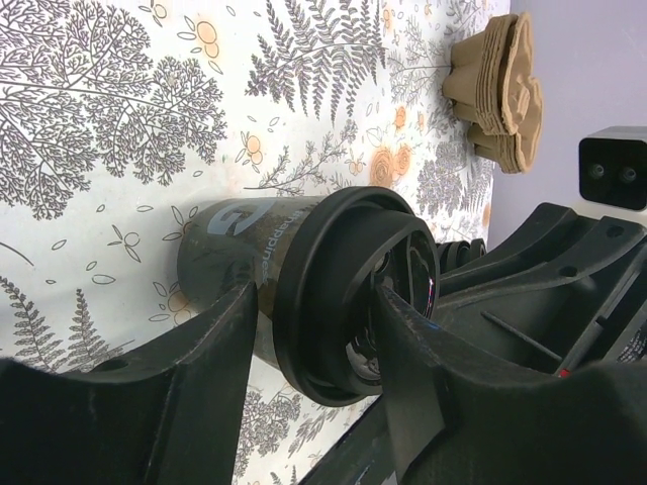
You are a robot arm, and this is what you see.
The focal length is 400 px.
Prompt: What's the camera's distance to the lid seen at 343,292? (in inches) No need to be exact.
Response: 5 in

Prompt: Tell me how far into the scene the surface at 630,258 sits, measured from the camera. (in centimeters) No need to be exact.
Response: 19 cm

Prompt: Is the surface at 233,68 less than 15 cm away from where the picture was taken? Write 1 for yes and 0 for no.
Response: 0

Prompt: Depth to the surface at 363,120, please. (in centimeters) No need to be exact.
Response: 31 cm

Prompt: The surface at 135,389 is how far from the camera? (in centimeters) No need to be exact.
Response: 5 cm

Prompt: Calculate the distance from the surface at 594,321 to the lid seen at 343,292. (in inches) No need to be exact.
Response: 6 in

